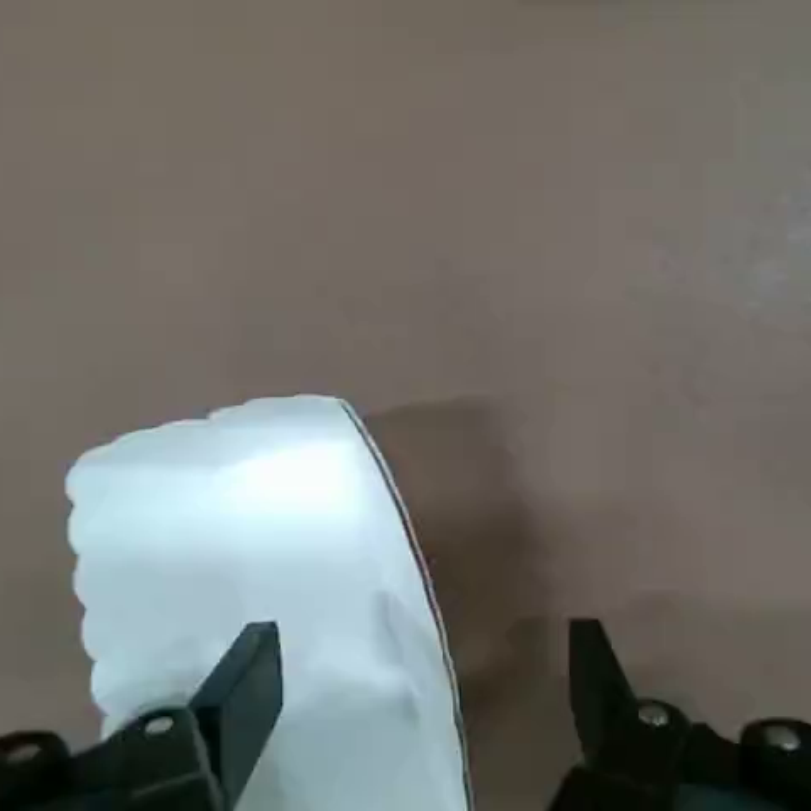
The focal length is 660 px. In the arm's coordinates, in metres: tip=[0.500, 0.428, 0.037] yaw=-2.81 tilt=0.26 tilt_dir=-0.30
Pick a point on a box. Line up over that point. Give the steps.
Box: pixel (244, 576)
Going straight down, the gripper lands at: (429, 637)
Gap right in the picture ≈ -0.039 m
Gap up in the picture ≈ 0.016 m
Picture right, in the arm's axes = (cos(yaw), sin(yaw)) = (cos(-2.81), sin(-2.81)) = (-0.946, -0.326)
Picture up, in the arm's axes = (-sin(yaw), cos(yaw)) = (0.326, -0.946)
Move = gap right × picture right + gap up × picture up = -0.039 × (-0.946, -0.326) + 0.016 × (0.326, -0.946) = (0.042, -0.002) m
New position = tip + move = (0.500, 0.428) + (0.042, -0.002) = (0.542, 0.426) m
Distance to move = √(0.042² + (-0.002)²) = 0.042 m
Lined up to begin with (within 0.02 m)? 0.042 ≥ 0.02, so no
